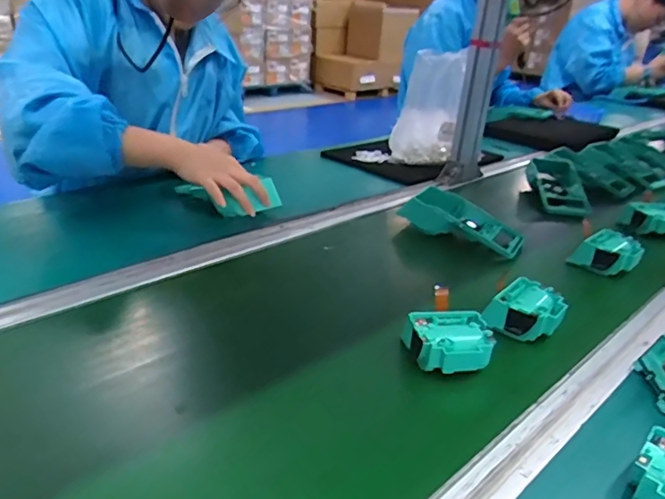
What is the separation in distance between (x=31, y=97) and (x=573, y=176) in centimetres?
97.2

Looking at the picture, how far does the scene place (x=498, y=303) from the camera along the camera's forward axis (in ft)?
1.905

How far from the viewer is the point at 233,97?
1072 millimetres

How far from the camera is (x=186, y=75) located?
931 millimetres

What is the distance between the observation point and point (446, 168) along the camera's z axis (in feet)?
3.564

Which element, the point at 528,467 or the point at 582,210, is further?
the point at 582,210

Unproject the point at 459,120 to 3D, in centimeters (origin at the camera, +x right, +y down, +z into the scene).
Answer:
(25.8, -26.1, 107.5)

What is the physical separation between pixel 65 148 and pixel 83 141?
0.080ft

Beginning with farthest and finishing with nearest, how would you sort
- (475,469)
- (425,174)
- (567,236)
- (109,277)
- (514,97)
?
(514,97)
(425,174)
(567,236)
(109,277)
(475,469)

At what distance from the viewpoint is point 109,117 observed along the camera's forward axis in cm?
71.5

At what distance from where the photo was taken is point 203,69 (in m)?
0.978

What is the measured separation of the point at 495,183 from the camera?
1155 millimetres

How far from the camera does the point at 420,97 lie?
1.111m

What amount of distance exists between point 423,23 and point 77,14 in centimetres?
117.5

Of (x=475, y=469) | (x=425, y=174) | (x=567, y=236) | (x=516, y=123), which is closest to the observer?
(x=475, y=469)

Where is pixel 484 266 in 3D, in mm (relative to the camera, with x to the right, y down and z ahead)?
(229, 25, 803)

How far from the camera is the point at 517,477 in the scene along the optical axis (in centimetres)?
41.0

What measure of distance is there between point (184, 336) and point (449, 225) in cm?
43.8

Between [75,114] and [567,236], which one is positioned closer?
[75,114]

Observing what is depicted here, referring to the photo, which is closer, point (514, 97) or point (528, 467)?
point (528, 467)

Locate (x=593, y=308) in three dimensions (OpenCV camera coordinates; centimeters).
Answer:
(47.6, 10.9, 97.1)

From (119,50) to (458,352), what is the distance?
2.275ft

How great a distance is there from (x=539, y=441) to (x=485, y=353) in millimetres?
88
